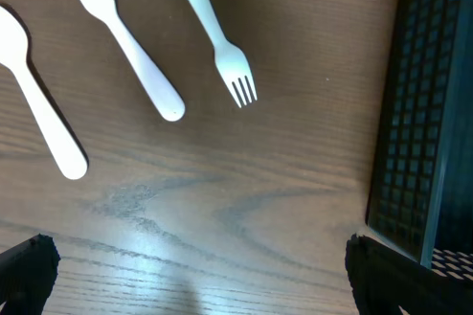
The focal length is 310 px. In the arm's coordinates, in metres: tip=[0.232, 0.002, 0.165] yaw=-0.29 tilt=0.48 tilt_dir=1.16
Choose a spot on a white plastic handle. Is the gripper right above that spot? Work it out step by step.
White plastic handle: at (72, 162)
Where the gripper would land: (184, 186)
Offset right in the picture ≈ -0.097 m
Offset up in the picture ≈ 0.019 m
Picture right, in the arm's axes = (cos(yaw), sin(yaw)) = (cos(-0.29), sin(-0.29)) = (0.958, -0.286)
Picture up, in the arm's axes = (-sin(yaw), cos(yaw)) = (0.286, 0.958)
Move = offset right × picture right + offset up × picture up = -0.097 × (0.958, -0.286) + 0.019 × (0.286, 0.958) = (-0.087, 0.046) m
Target = tip + move = (0.232, 0.002) + (-0.087, 0.046) = (0.145, 0.048) m
Distance to move = √((-0.087)² + 0.046²) = 0.098 m
Lined up (within 0.02 m)? 0.098 ≥ 0.02, so no
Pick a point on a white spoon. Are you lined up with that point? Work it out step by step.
White spoon: at (3, 33)
Where the gripper would land: (184, 186)
Offset right in the picture ≈ -0.156 m
Offset up in the picture ≈ 0.128 m
Picture right, in the arm's axes = (cos(yaw), sin(yaw)) = (cos(-0.29), sin(-0.29)) = (0.958, -0.286)
Picture up, in the arm's axes = (-sin(yaw), cos(yaw)) = (0.286, 0.958)
Move = offset right × picture right + offset up × picture up = -0.156 × (0.958, -0.286) + 0.128 × (0.286, 0.958) = (-0.113, 0.167) m
Target = tip + move = (0.232, 0.002) + (-0.113, 0.167) = (0.119, 0.169) m
Distance to move = √((-0.113)² + 0.167²) = 0.202 m
Lined up (within 0.02 m)? 0.202 ≥ 0.02, so no
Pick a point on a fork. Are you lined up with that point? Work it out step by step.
Fork: at (231, 60)
Where the gripper would land: (184, 186)
Offset right in the picture ≈ 0.038 m
Offset up in the picture ≈ 0.107 m
Picture right, in the arm's axes = (cos(yaw), sin(yaw)) = (cos(-0.29), sin(-0.29)) = (0.958, -0.286)
Picture up, in the arm's axes = (-sin(yaw), cos(yaw)) = (0.286, 0.958)
Move = offset right × picture right + offset up × picture up = 0.038 × (0.958, -0.286) + 0.107 × (0.286, 0.958) = (0.067, 0.092) m
Target = tip + move = (0.232, 0.002) + (0.067, 0.092) = (0.299, 0.094) m
Distance to move = √(0.067² + 0.092²) = 0.114 m
Lined up (within 0.02 m)? 0.114 ≥ 0.02, so no
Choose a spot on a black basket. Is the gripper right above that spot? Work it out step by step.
Black basket: at (436, 199)
Where the gripper would land: (184, 186)
Offset right in the picture ≈ 0.160 m
Offset up in the picture ≈ 0.001 m
Picture right, in the arm's axes = (cos(yaw), sin(yaw)) = (cos(-0.29), sin(-0.29)) = (0.958, -0.286)
Picture up, in the arm's axes = (-sin(yaw), cos(yaw)) = (0.286, 0.958)
Move = offset right × picture right + offset up × picture up = 0.160 × (0.958, -0.286) + 0.001 × (0.286, 0.958) = (0.154, -0.045) m
Target = tip + move = (0.232, 0.002) + (0.154, -0.045) = (0.386, -0.043) m
Distance to move = √(0.154² + (-0.045)²) = 0.160 m
Lined up (within 0.02 m)? 0.160 ≥ 0.02, so no
